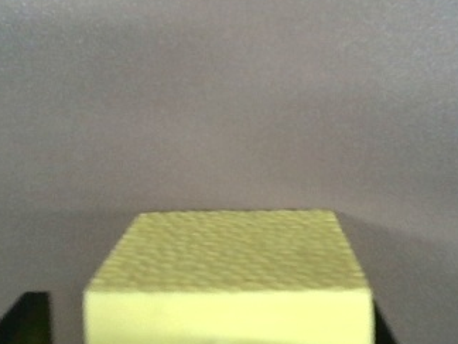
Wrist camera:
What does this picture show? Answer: A yellow block with a textured top sits at the bottom of the view against a plain grey surface, with dark shapes partly visible beside it.
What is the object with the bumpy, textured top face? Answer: It looks like a yellow block, possibly a sponge or a piece of foam.
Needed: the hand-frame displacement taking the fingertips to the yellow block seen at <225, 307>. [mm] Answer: 9 right, 32 up, 57 back
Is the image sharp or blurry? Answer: Somewhat blurry and grainy.
